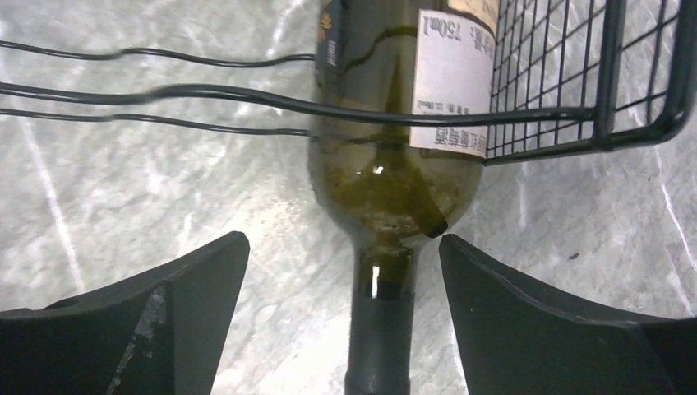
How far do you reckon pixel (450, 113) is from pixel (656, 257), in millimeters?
approx 171 millimeters

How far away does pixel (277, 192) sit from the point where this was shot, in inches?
It's about 8.3 inches away.

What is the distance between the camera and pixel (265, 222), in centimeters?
21.4 centimeters or so.

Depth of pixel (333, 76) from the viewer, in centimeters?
It's about 12.5 centimeters away.

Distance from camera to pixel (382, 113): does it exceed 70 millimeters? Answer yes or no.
yes

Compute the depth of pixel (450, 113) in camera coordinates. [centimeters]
Approximately 11.8 centimeters.

